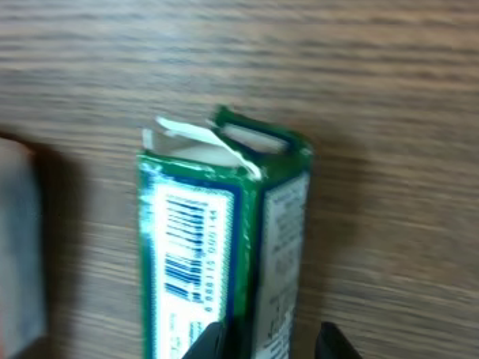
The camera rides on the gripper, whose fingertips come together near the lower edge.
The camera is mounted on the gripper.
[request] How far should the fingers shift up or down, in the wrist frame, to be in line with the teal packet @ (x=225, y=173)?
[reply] Up: 0.036 m.
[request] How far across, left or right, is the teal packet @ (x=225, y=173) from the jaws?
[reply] Left: 0.009 m.
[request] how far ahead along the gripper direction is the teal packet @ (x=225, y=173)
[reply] Around 0.009 m.
